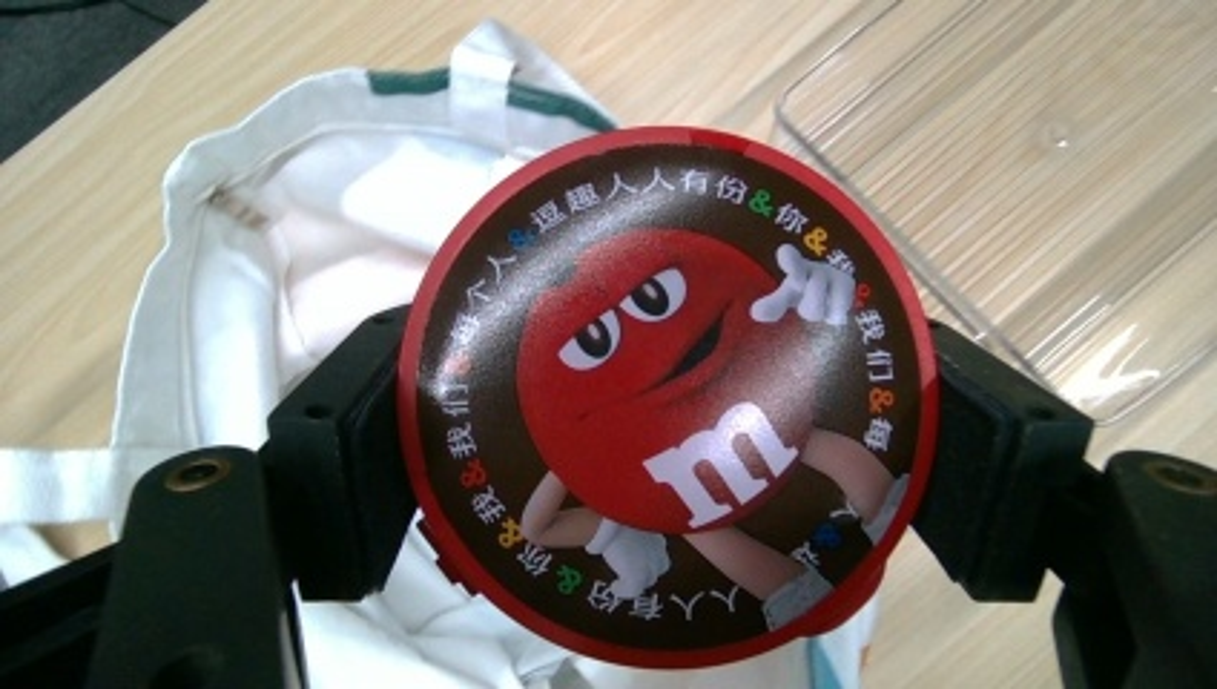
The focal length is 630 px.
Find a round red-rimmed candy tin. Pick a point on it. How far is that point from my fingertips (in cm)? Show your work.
Where the fingertips would meet: at (664, 355), depth ≈ 11.2 cm
Round red-rimmed candy tin: at (670, 394), depth ≈ 7.5 cm
Ahead = object depth − fingertip depth = 7.5 − 11.2 = -3.7 cm
Right of the fingertips ≈ -0.2 cm
Down from the fingertips ≈ 0.4 cm
Total distance = √(ahead² + right² + down²) = √((-3.7)² + (-0.2)² + 0.4²) = 3.7 cm
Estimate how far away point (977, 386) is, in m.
0.077
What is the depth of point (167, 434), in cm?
22.8
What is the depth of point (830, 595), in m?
0.076
